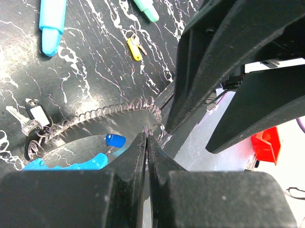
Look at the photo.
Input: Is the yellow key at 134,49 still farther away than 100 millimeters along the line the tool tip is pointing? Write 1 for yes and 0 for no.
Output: 1
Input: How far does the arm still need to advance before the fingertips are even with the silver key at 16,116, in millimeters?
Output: 80 millimeters.
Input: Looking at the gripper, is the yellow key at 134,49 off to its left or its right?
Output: Left.
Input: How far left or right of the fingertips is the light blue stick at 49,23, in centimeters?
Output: 13.8 centimeters to the left.
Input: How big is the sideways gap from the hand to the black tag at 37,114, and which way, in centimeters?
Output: 16.1 centimeters to the left.
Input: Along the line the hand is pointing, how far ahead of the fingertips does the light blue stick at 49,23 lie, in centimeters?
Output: 18.2 centimeters.
